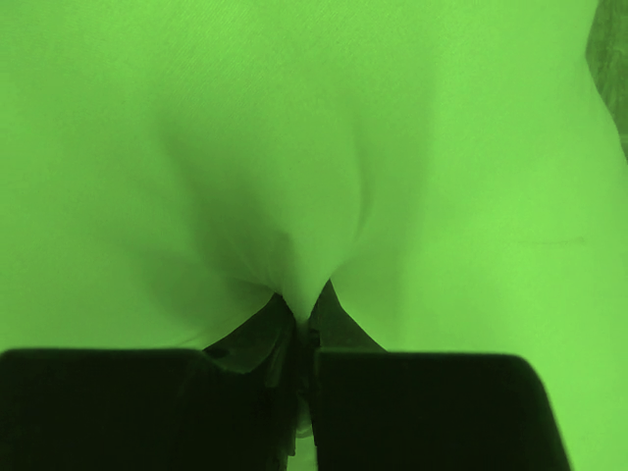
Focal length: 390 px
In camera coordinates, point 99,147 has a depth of 128mm.
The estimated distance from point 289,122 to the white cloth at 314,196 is 27mm.
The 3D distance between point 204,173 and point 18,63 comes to 65mm.
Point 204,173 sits 132mm from the camera.
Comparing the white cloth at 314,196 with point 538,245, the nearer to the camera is the white cloth at 314,196.
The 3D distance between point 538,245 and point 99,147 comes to 181mm.
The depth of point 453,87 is 137mm.
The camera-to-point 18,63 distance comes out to 119mm.
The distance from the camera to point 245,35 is 121mm.
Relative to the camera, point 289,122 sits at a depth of 130mm.
